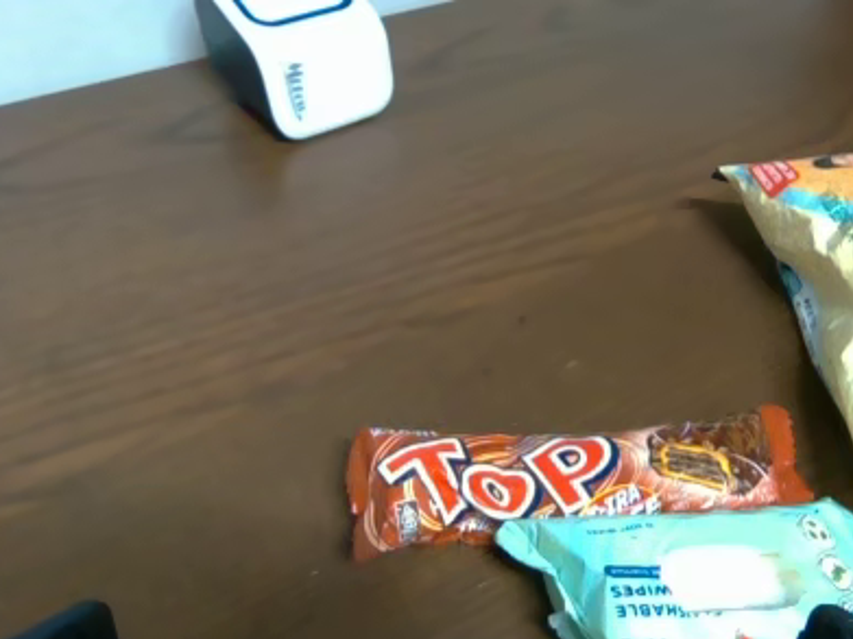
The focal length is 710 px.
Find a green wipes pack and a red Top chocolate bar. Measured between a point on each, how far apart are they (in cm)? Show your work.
Green wipes pack: at (688, 592), depth ≈ 21.0 cm
Red Top chocolate bar: at (435, 487), depth ≈ 25.7 cm
Gap in the image plane ≈ 8.0 cm
Depth gap = 25.7 - 21.0 = 4.7 cm
Distance = √(gap in the image plane² + depth gap²) = √(8.0² + 4.7²) = 9.3 cm
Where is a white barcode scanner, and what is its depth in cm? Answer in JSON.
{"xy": [299, 51], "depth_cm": 41.2}
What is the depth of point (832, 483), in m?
0.278
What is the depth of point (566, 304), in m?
0.347
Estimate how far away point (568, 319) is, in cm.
34.0
